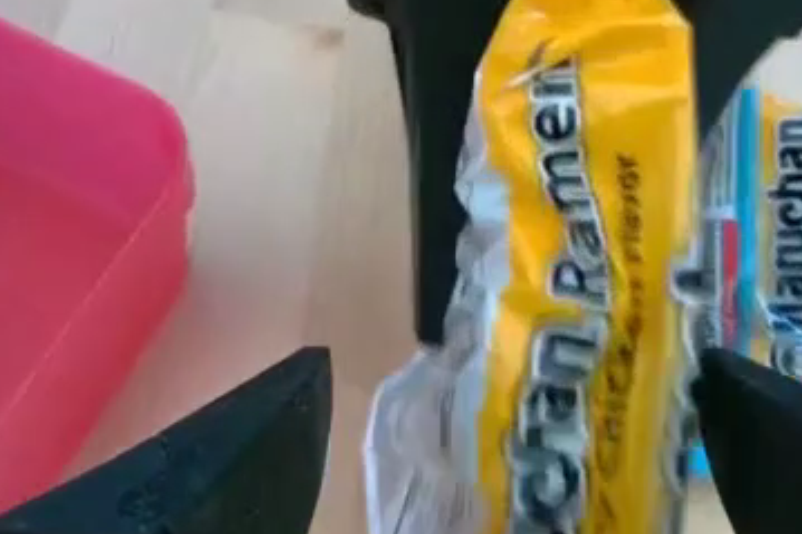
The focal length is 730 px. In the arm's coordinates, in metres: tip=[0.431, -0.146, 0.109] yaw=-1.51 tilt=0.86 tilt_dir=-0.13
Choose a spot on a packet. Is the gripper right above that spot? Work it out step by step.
Packet: at (584, 242)
Where the gripper would land: (511, 375)
Gap right in the image ≈ 0.003 m
Gap up in the image ≈ 0.011 m
Image right, in the arm's axes = (cos(yaw), sin(yaw)) = (cos(-1.51), sin(-1.51)) = (0.061, -0.998)
Image up, in the arm's axes = (-sin(yaw), cos(yaw)) = (0.998, 0.061)
Move = gap right · image right + gap up · image up = 0.003 · (0.061, -0.998) + 0.011 · (0.998, 0.061) = (0.011, -0.002) m
Target = tip + move = (0.431, -0.146) + (0.011, -0.002) = (0.442, -0.148) m
Distance to move = √(0.011² + (-0.002)²) = 0.011 m
Lined up (within 0.02 m)? 0.011 < 0.02, so yes
